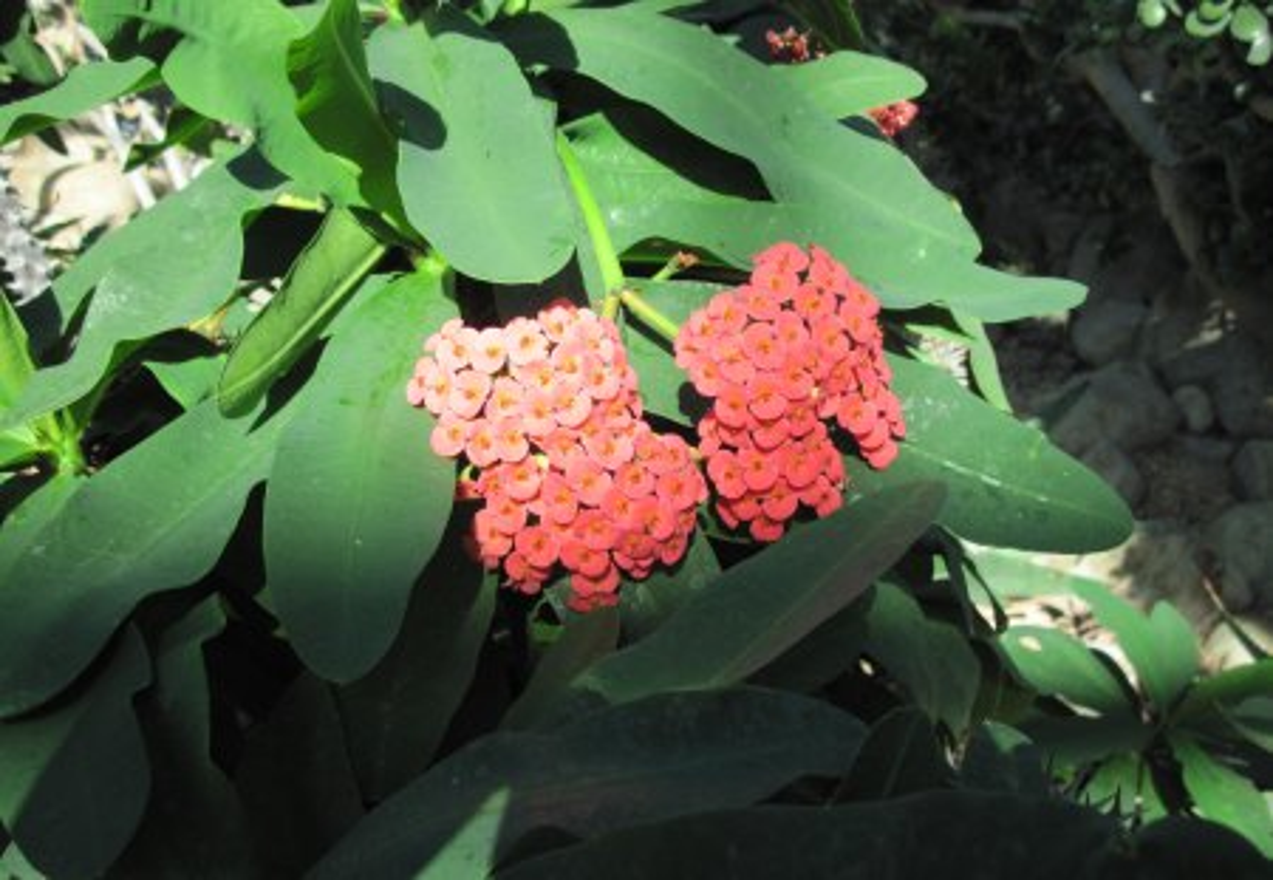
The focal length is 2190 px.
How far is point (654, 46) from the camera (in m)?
0.716
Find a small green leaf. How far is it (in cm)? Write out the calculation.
Location: (357, 488)
Edges: (323, 677), (397, 281)
Span in the image = √((397 − 323)² + (677 − 281)²) = 403 px
True span ≈ 11.4 cm
Distance from the camera = focal length × true span ÷ span in the image = 2190 × 11.4 ÷ 403 = 62.0 cm
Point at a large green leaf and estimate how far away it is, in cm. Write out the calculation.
Location: (793, 157)
Edges: (533, 15), (1048, 309)
Span in the image = √((1048 − 533)² + (309 − 15)²) = 593 px
True span ≈ 19.3 cm
Distance from the camera = focal length × true span ÷ span in the image = 2190 × 19.3 ÷ 593 = 71.3 cm
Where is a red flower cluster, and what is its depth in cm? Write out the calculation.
Location: (558, 451)
Edges: (459, 321), (646, 575)
Span in the image = √((646 − 459)² + (575 − 321)²) = 315 px
True span ≈ 9.0 cm
Distance from the camera = focal length × true span ÷ span in the image = 2190 × 9.0 ÷ 315 = 62.6 cm
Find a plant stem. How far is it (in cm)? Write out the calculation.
Location: (592, 227)
Edges: (558, 131), (618, 312)
Span in the image = √((618 − 558)² + (312 − 131)²) = 191 px
True span ≈ 5.9 cm
Distance from the camera = focal length × true span ÷ span in the image = 2190 × 5.9 ÷ 191 = 67.6 cm
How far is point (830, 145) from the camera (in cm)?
72.5
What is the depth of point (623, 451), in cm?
62.1
